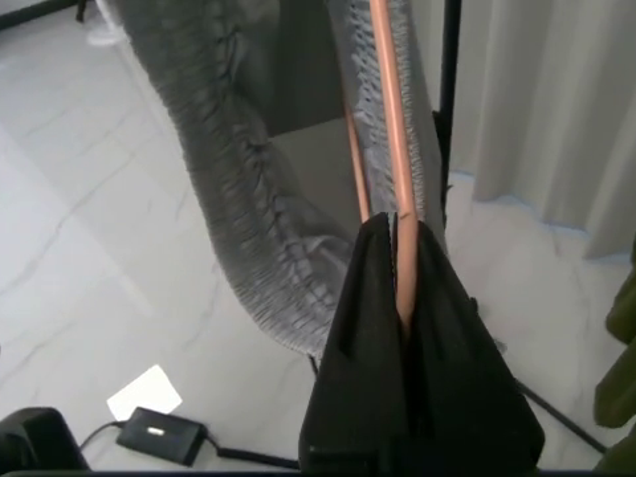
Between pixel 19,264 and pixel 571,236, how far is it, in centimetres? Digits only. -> 191.9
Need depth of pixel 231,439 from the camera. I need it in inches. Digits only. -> 43.1
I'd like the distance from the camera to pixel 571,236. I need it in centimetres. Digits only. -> 129.7
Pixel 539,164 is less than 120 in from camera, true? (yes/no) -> yes
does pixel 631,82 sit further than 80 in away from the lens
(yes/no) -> no
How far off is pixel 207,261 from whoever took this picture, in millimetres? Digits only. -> 1494
